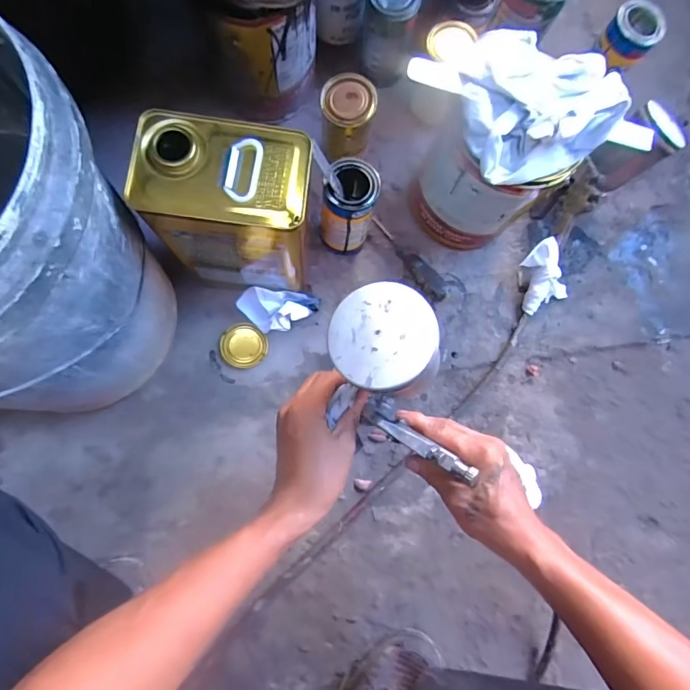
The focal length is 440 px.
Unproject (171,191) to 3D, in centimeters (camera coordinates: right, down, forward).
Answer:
(-16.5, -14.6, 41.4)

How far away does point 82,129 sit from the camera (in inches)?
12.67

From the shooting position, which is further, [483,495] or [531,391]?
[531,391]

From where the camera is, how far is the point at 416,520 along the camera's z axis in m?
0.637

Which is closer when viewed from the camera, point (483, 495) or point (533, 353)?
point (483, 495)

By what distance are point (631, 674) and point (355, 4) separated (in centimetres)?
81.8

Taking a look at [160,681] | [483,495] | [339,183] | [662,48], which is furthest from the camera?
[662,48]

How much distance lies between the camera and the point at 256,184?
41.6 centimetres

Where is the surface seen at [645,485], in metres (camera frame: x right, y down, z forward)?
(0.463, 0.216, 0.670)

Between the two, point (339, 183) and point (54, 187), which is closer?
point (54, 187)

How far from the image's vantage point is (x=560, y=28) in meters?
0.746

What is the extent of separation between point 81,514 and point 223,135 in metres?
0.513

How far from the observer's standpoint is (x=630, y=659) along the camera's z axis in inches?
12.42

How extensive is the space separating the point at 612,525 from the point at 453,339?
0.365 meters

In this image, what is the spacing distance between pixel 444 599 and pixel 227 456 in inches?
14.78

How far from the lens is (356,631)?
2.015 ft

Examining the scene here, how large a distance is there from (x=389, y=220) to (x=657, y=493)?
0.594 m

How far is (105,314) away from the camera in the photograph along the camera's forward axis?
0.416 meters

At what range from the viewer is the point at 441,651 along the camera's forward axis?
2.057ft

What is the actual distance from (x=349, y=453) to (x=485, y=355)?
353 mm

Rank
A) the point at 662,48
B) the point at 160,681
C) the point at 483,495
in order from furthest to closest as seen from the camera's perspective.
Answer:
the point at 662,48 → the point at 483,495 → the point at 160,681

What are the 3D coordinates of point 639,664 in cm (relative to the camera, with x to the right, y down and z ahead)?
(21.1, 22.9, 31.2)

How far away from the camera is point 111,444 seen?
1.975ft
